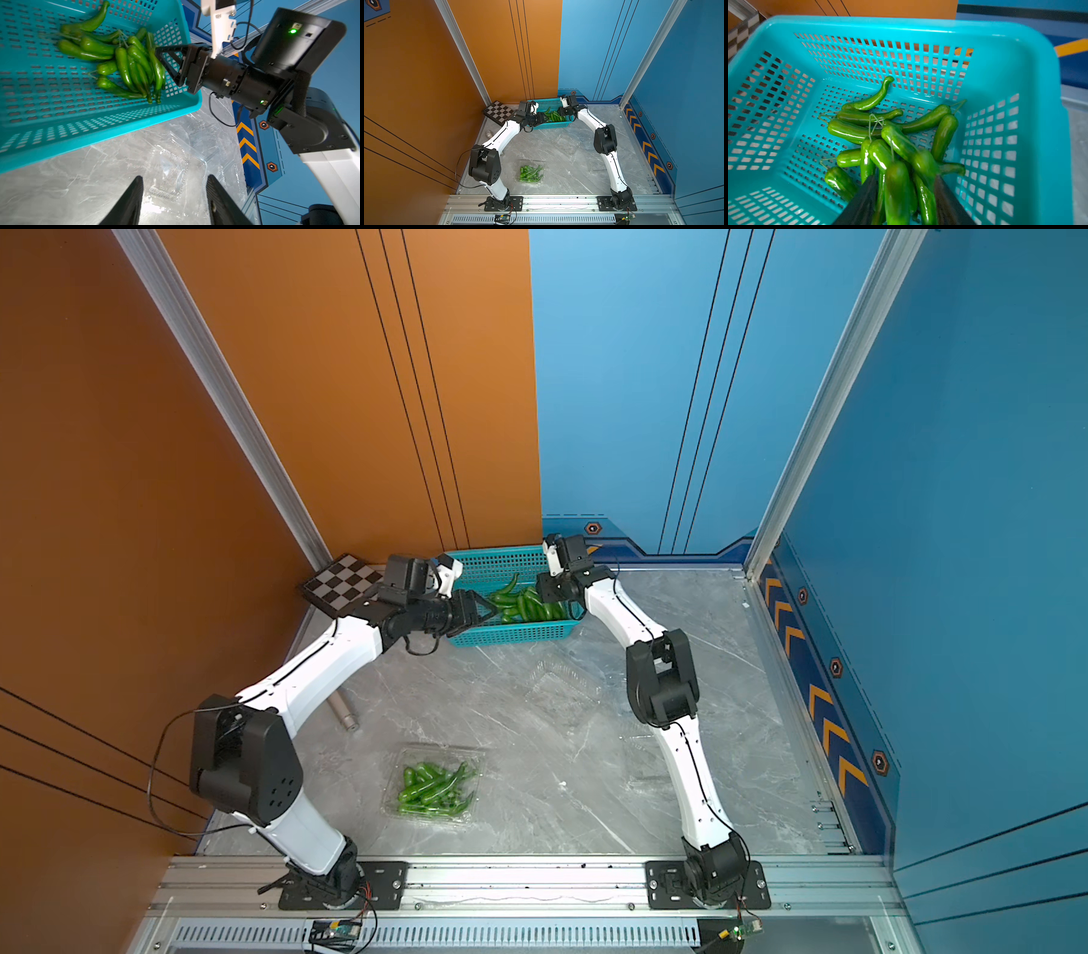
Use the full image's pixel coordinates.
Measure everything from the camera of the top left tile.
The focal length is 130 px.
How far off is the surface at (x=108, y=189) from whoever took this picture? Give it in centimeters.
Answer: Roughly 23.5 centimeters.
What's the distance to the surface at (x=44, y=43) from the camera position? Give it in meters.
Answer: About 0.199 meters.
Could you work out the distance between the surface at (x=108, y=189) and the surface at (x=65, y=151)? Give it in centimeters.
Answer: Estimated: 14.8 centimeters.
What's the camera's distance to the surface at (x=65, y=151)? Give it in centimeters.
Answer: Close to 12.6 centimeters.
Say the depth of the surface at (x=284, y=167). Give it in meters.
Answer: Roughly 0.592 meters.
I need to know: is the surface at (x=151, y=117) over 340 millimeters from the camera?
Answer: Nope.
